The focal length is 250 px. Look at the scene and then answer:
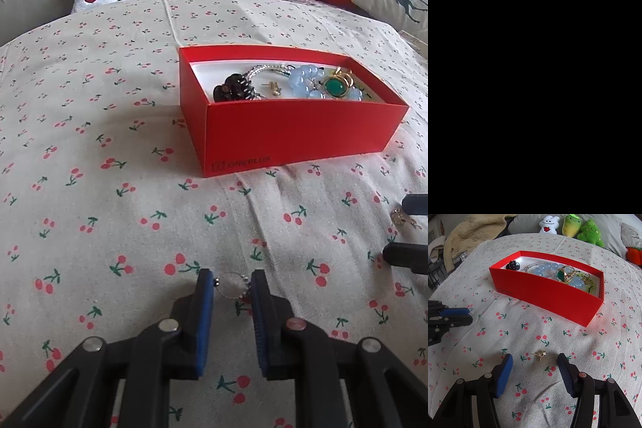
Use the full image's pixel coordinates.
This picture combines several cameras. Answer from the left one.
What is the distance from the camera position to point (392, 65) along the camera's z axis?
33.7 centimetres

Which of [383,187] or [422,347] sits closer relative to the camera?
[422,347]

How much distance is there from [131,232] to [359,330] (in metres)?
0.138

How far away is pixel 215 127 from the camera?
132mm

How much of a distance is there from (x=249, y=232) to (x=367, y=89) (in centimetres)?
18.5

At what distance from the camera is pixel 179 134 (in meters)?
0.182

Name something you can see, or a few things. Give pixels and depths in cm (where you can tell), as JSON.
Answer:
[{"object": "blue bead bracelet", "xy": [305, 79]}, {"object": "open red box", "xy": [293, 134], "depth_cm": 15.1}, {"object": "thin silver hoop", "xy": [232, 286]}, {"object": "gold earring", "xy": [402, 217], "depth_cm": 15.5}]

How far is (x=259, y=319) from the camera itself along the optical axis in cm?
8.7

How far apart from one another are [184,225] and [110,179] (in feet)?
0.196

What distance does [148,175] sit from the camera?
0.157 metres

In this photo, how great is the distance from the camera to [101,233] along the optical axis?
0.134 metres

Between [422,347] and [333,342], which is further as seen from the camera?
[422,347]

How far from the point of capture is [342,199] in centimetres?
16.0

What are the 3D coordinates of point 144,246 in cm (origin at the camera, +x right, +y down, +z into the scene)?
(-3.8, 1.7, 13.3)

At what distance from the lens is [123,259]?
127mm

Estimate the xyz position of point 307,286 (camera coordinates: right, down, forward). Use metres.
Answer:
(0.050, 0.039, 0.125)

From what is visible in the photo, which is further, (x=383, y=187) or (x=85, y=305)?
(x=383, y=187)
